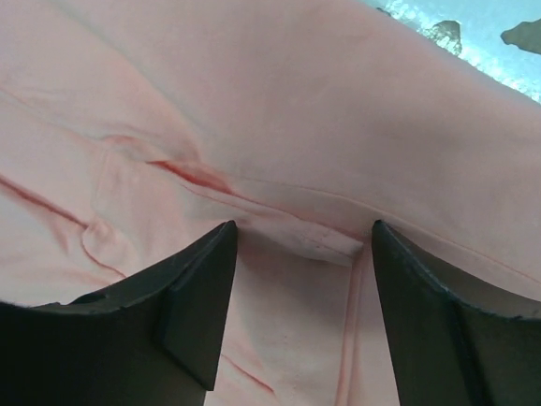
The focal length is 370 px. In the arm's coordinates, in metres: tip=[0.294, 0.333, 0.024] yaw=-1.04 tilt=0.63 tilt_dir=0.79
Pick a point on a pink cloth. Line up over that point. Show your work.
Pink cloth: pixel (183, 96)
Where the gripper would land: (308, 222)
Gap right in the picture: about -0.052 m
Gap up in the picture: about 0.052 m
Picture right, in the arm's axes = (cos(yaw), sin(yaw)) = (cos(-1.04), sin(-1.04)) = (0.506, -0.862)
Picture up, in the arm's axes = (-sin(yaw), cos(yaw)) = (0.862, 0.506)
Move = gap right * picture right + gap up * picture up = -0.052 * (0.506, -0.862) + 0.052 * (0.862, 0.506) = (0.019, 0.071) m
New position = tip + move = (0.294, 0.333) + (0.019, 0.071) = (0.313, 0.404) m
Length of the move = sqrt(0.019^2 + 0.071^2) = 0.073 m
Lined up before moving (within 0.02 m)? 0.073 >= 0.02, so no
